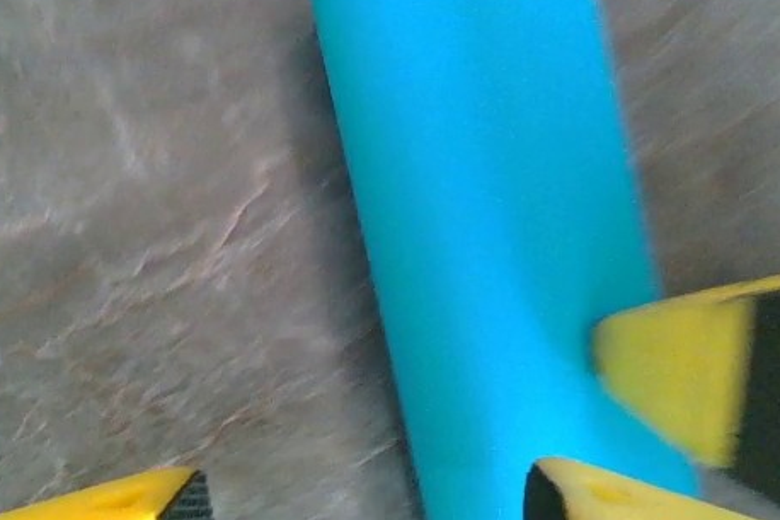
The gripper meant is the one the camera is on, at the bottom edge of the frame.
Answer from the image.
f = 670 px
[request] how much do i slide the jaws over and up or down so they're lined up on the blue paper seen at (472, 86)
I need it in cm.
[reply] Aiming the tool tip at the blue paper without moving forward requires 2.5 centimeters right and 3.9 centimeters up.
[request] What's the approach-axis offset to the blue paper from the fingertips (cm)?
[reply] The approach depth from the fingertips to the blue paper is about 8.3 centimeters.
